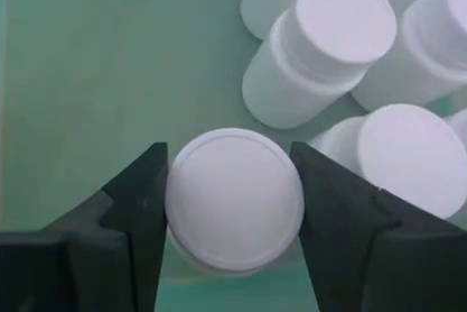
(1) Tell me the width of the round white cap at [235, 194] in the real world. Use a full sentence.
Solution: The true width of the round white cap at [235, 194] is 3.4 centimeters.
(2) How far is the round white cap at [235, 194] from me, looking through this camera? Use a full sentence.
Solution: From where the picture was taken, the round white cap at [235, 194] is about 9.3 centimeters away.
